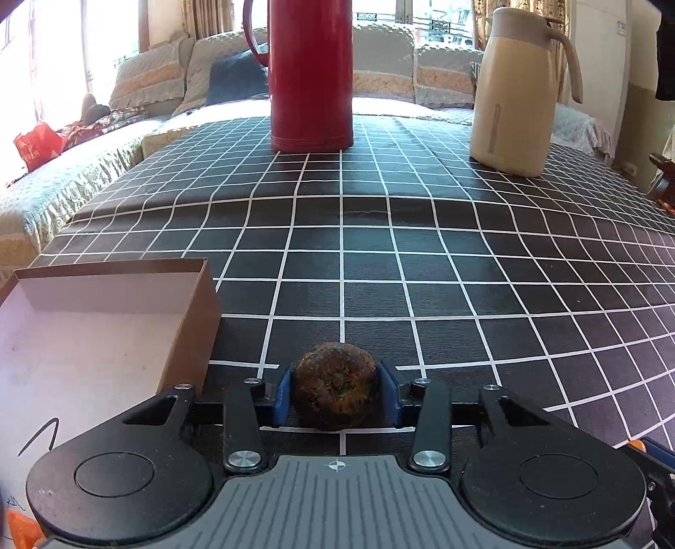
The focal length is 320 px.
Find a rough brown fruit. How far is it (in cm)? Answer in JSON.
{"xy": [336, 387], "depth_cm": 12.7}
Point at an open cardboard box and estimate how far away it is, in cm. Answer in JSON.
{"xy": [186, 321], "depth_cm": 14.1}
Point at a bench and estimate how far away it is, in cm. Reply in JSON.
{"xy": [464, 275], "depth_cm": 24.5}
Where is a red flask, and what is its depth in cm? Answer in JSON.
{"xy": [311, 76], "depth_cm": 37.4}
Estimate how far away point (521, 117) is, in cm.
34.2
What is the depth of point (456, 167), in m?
0.40
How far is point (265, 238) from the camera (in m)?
0.28
